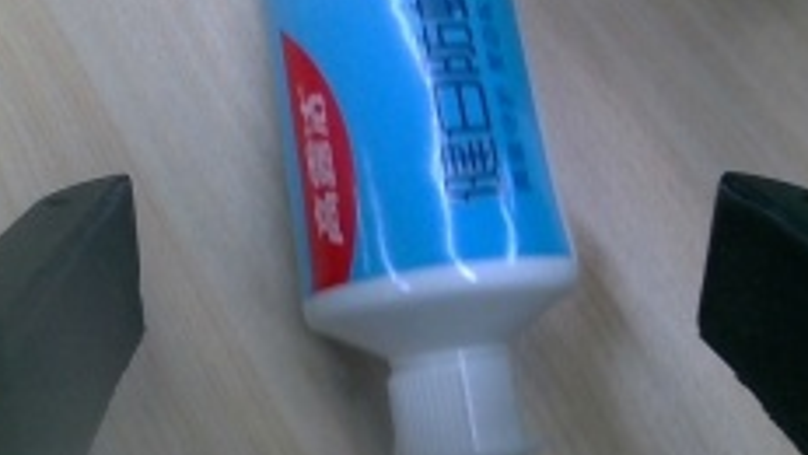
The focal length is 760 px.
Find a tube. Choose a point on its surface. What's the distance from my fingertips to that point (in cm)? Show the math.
Where the fingertips would meet: at (412, 215), depth ≈ 11.2 cm
Tube: at (428, 225), depth ≈ 9.2 cm
Ahead = object depth − fingertip depth = 9.2 − 11.2 = -2.0 cm
Right of the fingertips ≈ 0.0 cm
Down from the fingertips ≈ 0.0 cm
Straight-line distance = √(ahead² + right² + down²) = √((-2.0)² + 0.0² + 0.0²) = 2.0 cm
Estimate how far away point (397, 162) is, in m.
0.094
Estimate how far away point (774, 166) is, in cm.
13.1
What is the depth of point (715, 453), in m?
0.121
